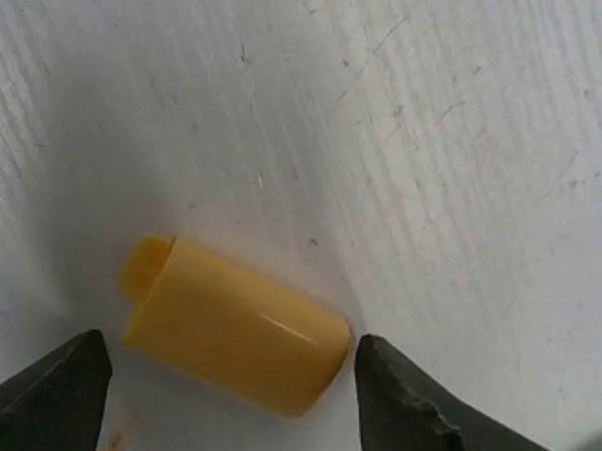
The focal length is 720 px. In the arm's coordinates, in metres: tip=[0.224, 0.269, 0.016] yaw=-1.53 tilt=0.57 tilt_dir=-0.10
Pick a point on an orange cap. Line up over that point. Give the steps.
Orange cap: at (212, 317)
Going straight down, the gripper lands at: (229, 348)
Offset right in the image ≈ -0.004 m
Offset up in the image ≈ 0.011 m
Image right, in the arm's axes = (cos(yaw), sin(yaw)) = (cos(-1.53), sin(-1.53)) = (0.041, -0.999)
Image up, in the arm's axes = (-sin(yaw), cos(yaw)) = (0.999, 0.041)
Move = offset right · image right + offset up · image up = -0.004 · (0.041, -0.999) + 0.011 · (0.999, 0.041) = (0.011, 0.004) m
Goal = tip + move = (0.224, 0.269) + (0.011, 0.004) = (0.235, 0.273) m
Distance to move = √(0.011² + 0.004²) = 0.012 m
Lined up to begin with (within 0.02 m)? 0.012 < 0.02, so yes
